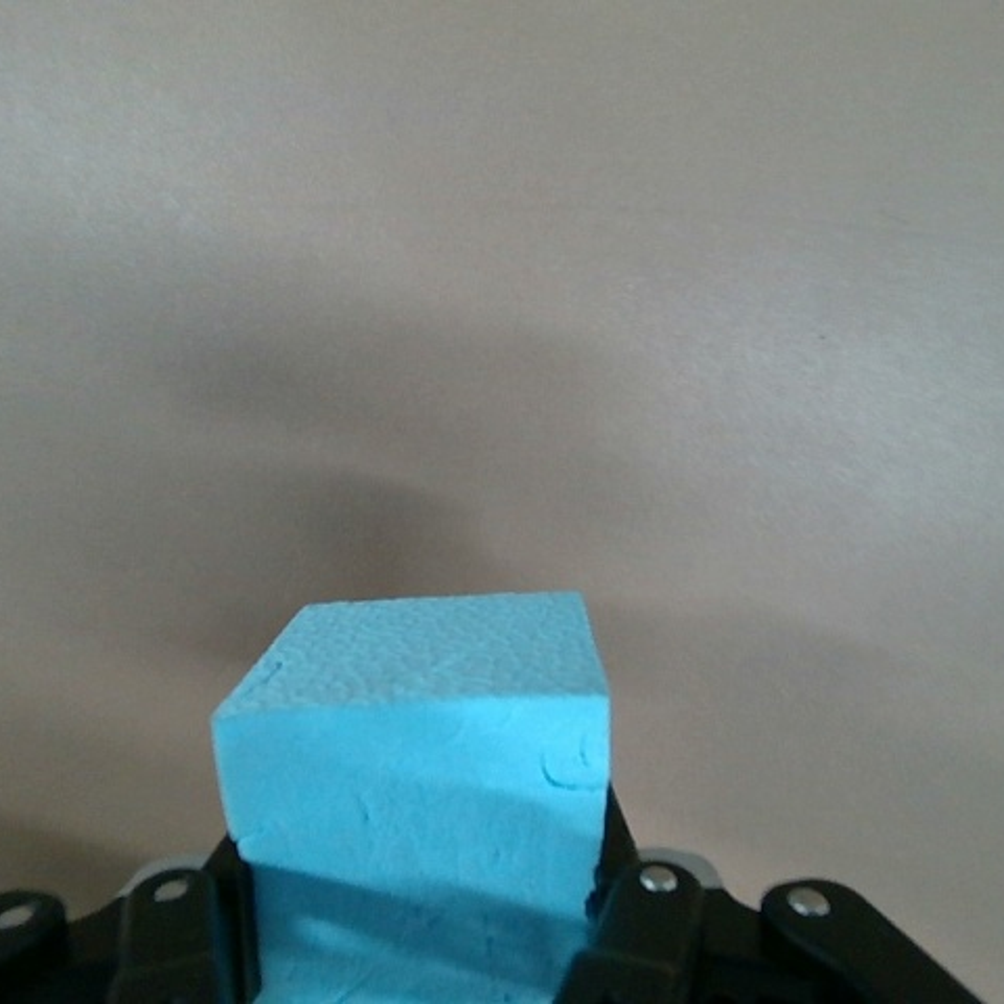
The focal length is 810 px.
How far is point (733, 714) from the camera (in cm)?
26.9
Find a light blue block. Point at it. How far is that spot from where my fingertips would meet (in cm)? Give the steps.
Where the fingertips would meet: pixel (439, 800), depth ≈ 16.4 cm
Light blue block: pixel (411, 747), depth ≈ 11.3 cm
Ahead = object depth - fingertip depth = 11.3 - 16.4 = -5.1 cm
Right of the fingertips ≈ -0.1 cm
Down from the fingertips ≈ -2.6 cm
Total distance = sqrt(ahead^2 + right^2 + down^2) = sqrt((-5.1)^2 + (-0.1)^2 + (-2.6)^2) = 5.7 cm
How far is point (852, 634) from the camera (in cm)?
26.0
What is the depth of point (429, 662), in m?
0.128
